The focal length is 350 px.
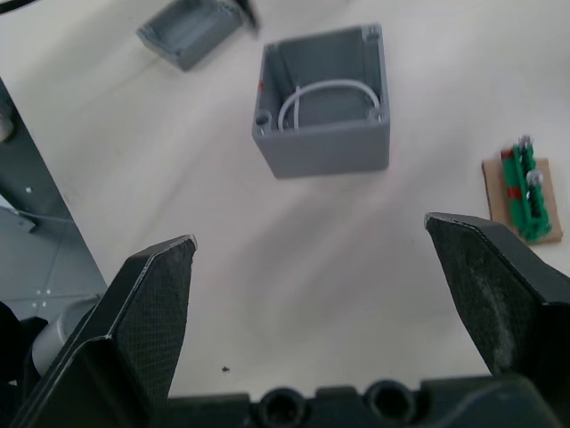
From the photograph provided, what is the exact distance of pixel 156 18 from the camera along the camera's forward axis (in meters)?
0.318

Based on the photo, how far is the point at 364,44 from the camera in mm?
209

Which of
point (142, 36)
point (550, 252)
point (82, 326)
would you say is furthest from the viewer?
point (142, 36)

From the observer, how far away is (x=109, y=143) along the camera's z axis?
27.5 centimetres

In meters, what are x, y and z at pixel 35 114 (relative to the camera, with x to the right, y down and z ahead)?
(-0.228, -0.090, 0.312)

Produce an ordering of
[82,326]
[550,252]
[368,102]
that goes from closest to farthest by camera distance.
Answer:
[82,326], [550,252], [368,102]

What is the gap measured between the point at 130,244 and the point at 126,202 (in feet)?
0.112

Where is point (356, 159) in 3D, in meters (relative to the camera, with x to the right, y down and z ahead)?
(0.040, -0.030, 0.197)

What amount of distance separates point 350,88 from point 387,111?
6.3cm

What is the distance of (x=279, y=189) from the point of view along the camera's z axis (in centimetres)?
21.7

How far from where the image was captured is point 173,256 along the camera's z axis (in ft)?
0.292

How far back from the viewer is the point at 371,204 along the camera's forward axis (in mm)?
200

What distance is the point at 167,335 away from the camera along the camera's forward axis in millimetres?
79

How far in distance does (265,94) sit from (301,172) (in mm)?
51

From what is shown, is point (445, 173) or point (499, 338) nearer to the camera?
point (499, 338)

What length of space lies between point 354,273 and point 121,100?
0.811 ft

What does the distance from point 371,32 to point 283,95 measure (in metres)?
0.069

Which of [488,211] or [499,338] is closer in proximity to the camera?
[499,338]

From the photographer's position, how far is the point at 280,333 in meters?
0.175

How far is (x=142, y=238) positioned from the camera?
0.741 ft

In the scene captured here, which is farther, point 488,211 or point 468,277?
point 488,211

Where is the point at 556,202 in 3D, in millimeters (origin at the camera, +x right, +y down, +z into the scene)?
(140, -5, 178)

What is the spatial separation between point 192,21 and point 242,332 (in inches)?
11.42
